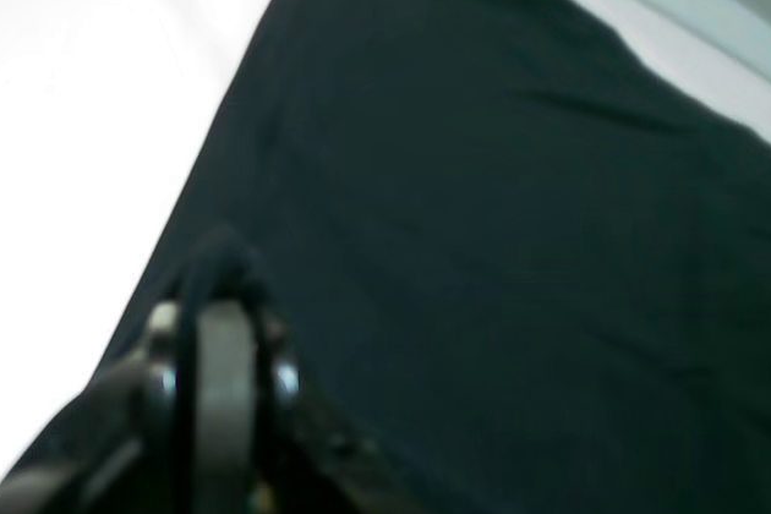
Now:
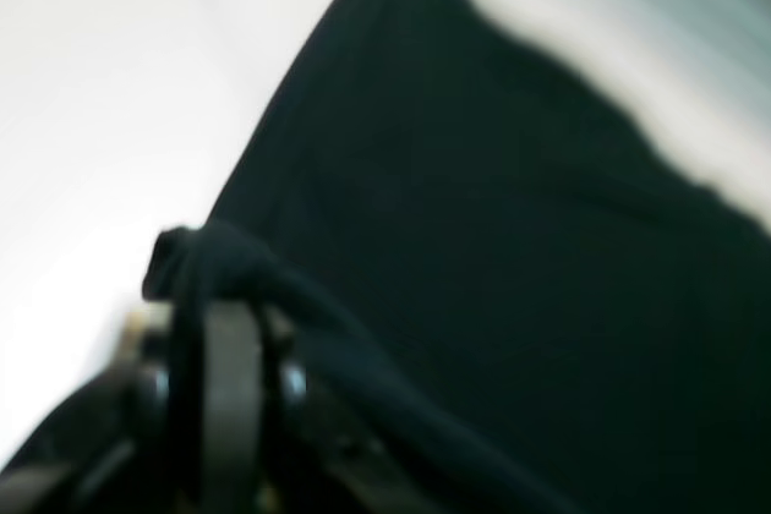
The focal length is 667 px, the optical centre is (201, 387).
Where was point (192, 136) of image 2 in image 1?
[156, 124]
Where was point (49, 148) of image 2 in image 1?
out of view
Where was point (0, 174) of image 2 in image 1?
out of view
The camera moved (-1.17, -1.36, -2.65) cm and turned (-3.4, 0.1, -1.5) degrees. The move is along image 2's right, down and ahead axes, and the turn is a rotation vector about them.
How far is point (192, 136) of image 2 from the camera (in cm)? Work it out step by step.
Match in image 1: (156, 124)
Lens distortion: small
Without the rotation = (156, 124) rotated by (3.4, -0.1, 1.5) degrees = (161, 76)
Shift in y = 76 - 136 = -60 px
Pixels from centre = 76 - 387 = -311 px
Depth = (focal length · move down - pixels from centre · move ahead) / shift = (667 · (-1.36) - (-311) · (-2.65)) / (-60) = (-907.12 - 824.15) / (-60) = -1731.27 / (-60) = 28.9 cm
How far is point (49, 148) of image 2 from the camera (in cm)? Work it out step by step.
Match in image 1: out of view, so can't triangulate
Depth ≈ 26.8 cm
